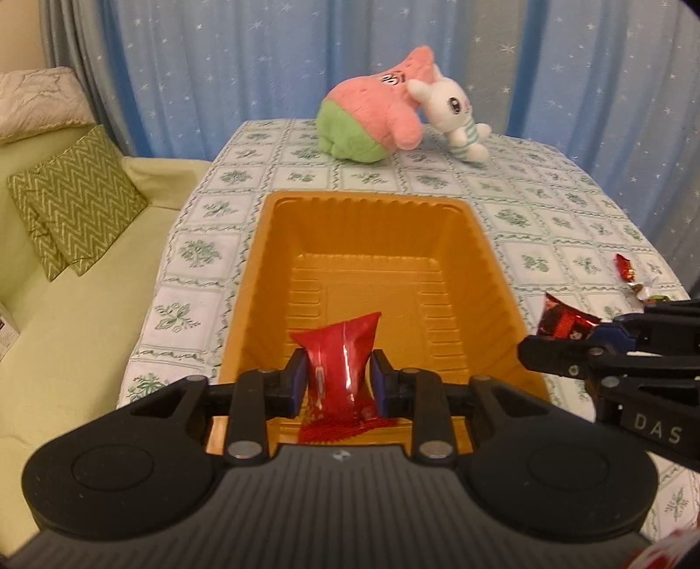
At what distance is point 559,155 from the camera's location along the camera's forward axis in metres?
0.642

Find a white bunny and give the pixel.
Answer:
[455, 118]

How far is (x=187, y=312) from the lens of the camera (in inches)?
11.50

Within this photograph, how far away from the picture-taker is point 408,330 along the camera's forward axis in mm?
290

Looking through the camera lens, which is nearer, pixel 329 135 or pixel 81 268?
pixel 329 135

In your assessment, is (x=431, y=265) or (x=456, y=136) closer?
(x=431, y=265)

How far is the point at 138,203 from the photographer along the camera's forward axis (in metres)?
0.962

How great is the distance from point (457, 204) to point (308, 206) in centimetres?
15.9

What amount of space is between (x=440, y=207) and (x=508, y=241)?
0.130 meters

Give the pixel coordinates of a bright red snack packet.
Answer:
(339,350)

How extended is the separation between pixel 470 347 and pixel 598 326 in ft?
0.474

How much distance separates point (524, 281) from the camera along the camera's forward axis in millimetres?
339

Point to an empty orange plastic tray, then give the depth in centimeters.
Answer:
(280, 245), 31.1 centimeters

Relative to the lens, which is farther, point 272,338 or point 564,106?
point 564,106

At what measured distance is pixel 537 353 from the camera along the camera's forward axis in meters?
0.140

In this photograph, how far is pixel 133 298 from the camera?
735 mm

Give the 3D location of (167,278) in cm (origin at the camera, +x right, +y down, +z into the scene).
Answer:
(-18.7, 0.1, 31.7)

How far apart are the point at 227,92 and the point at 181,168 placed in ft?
0.903

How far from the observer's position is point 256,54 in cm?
72.2

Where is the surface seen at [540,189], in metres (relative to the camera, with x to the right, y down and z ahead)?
(0.359, -0.157, 0.493)
